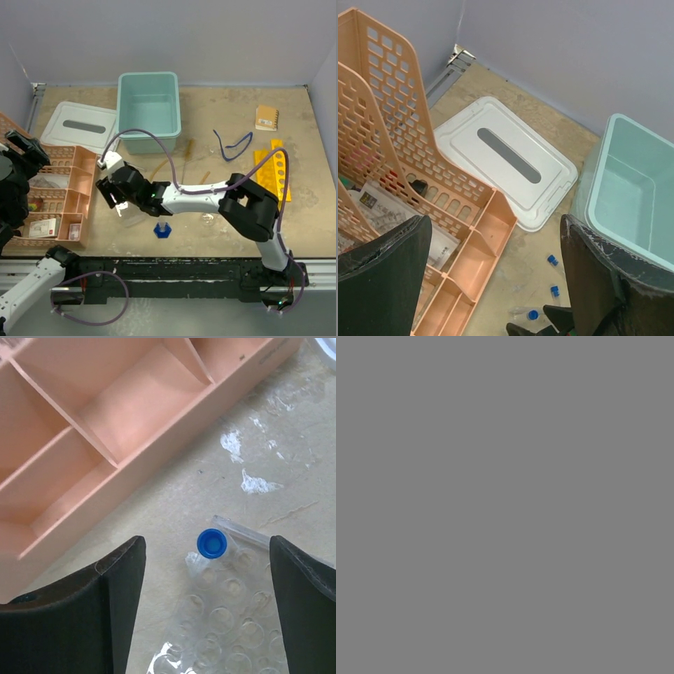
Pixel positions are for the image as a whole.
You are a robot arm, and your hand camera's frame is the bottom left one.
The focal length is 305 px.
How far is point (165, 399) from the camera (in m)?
0.205
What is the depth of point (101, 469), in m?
0.214
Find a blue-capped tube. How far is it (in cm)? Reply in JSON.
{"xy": [213, 543], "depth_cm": 12.9}
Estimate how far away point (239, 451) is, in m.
0.222
